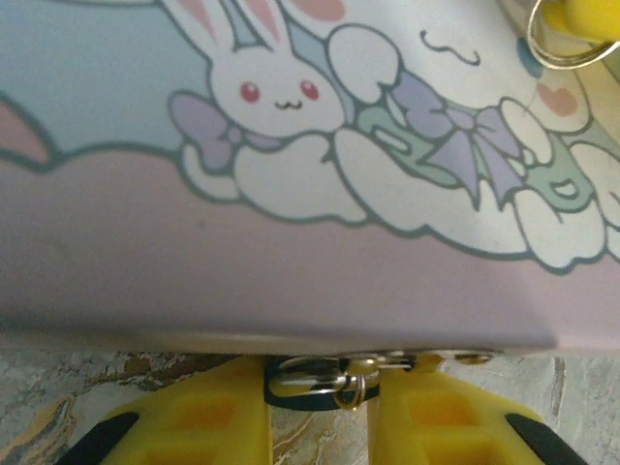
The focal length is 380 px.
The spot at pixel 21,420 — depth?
7.8 centimeters

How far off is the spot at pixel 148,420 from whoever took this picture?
6.1 centimeters

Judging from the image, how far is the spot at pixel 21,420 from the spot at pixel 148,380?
2.4 centimeters

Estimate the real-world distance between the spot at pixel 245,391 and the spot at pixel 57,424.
4.4 centimeters

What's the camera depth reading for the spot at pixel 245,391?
7.1 centimeters

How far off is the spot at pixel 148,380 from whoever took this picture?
8.9 centimeters

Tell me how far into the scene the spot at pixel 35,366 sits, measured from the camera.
8.2 centimeters

